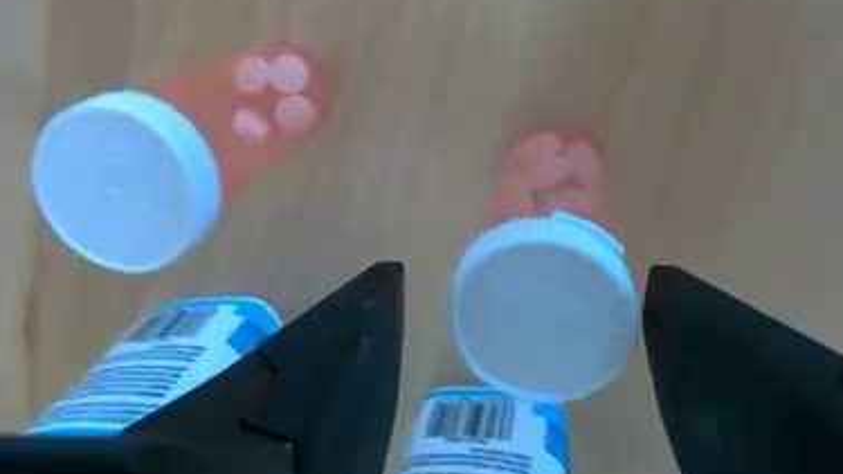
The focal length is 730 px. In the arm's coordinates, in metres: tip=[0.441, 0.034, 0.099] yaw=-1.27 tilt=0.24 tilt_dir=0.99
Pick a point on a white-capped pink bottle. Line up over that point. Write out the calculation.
White-capped pink bottle: at (542, 304)
Going straight down, the gripper lands at: (520, 291)
Offset right in the picture ≈ 0.003 m
Offset up in the picture ≈ 0.001 m
Picture right, in the arm's axes = (cos(yaw), sin(yaw)) = (cos(-1.27), sin(-1.27)) = (0.296, -0.955)
Picture up, in the arm's axes = (-sin(yaw), cos(yaw)) = (0.955, 0.296)
Move = offset right × picture right + offset up × picture up = 0.003 × (0.296, -0.955) + 0.001 × (0.955, 0.296) = (0.002, -0.003) m
New position = tip + move = (0.441, 0.034) + (0.002, -0.003) = (0.443, 0.031) m
Distance to move = √(0.002² + (-0.003)²) = 0.004 m
Already lined up (within 0.02 m)? 0.004 < 0.02, so yes
